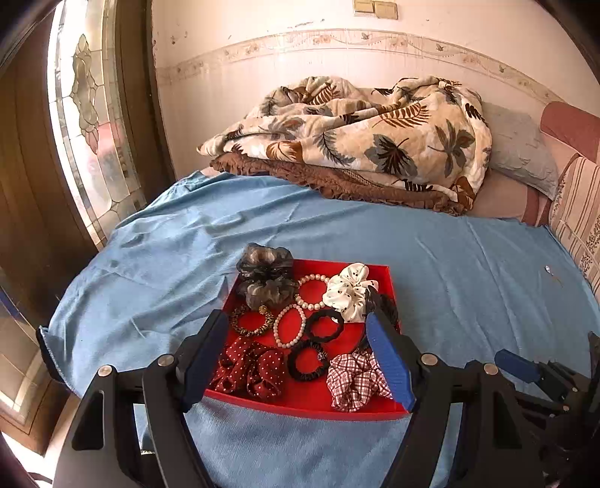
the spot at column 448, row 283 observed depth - 0.357 m
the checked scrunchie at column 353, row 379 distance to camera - 0.216 m
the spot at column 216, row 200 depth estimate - 0.625 m
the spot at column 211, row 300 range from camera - 0.344 m
